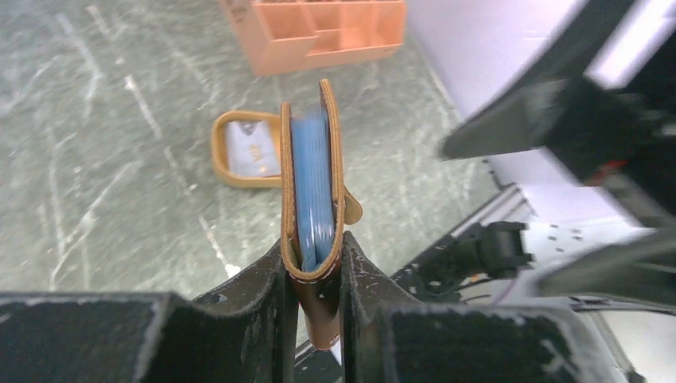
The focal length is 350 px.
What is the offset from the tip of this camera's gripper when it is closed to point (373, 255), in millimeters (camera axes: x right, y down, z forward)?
(65, 83, 412)

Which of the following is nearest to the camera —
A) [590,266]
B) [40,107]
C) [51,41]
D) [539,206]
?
[590,266]

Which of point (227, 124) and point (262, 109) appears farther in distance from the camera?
point (262, 109)

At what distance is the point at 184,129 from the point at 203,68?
111 millimetres

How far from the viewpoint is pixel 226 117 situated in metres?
0.47

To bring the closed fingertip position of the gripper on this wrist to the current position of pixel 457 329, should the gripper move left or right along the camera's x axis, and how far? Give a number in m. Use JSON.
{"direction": "right", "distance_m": 0.017}

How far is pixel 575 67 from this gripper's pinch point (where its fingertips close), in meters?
0.15

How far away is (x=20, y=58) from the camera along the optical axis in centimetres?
41.0

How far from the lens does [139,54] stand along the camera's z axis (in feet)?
1.57

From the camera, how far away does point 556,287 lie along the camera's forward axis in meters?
0.14

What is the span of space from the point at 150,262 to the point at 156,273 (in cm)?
1.5

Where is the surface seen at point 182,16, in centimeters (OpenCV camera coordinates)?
(-24.0, -27.6, 53.1)

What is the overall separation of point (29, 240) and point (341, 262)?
0.42 meters

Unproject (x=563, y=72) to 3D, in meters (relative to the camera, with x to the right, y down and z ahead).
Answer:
(0.114, -0.061, 0.170)

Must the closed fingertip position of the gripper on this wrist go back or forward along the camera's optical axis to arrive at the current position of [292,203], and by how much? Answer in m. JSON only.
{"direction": "back", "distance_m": 0.041}

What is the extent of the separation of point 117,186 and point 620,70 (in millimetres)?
798

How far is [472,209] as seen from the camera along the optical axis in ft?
2.33

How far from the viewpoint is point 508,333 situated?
0.03 meters

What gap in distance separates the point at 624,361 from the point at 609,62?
2.261 ft

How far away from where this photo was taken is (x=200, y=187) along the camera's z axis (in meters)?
0.46

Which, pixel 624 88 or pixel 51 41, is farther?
pixel 51 41

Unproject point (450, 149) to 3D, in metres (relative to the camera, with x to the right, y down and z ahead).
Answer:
(0.062, -0.024, 0.188)

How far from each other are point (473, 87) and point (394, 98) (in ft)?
0.73

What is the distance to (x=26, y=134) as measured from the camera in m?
0.39

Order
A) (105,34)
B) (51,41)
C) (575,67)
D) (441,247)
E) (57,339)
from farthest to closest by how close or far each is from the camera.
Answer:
(441,247)
(105,34)
(51,41)
(575,67)
(57,339)

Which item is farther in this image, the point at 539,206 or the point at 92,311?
the point at 539,206

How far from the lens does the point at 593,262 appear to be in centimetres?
13.2
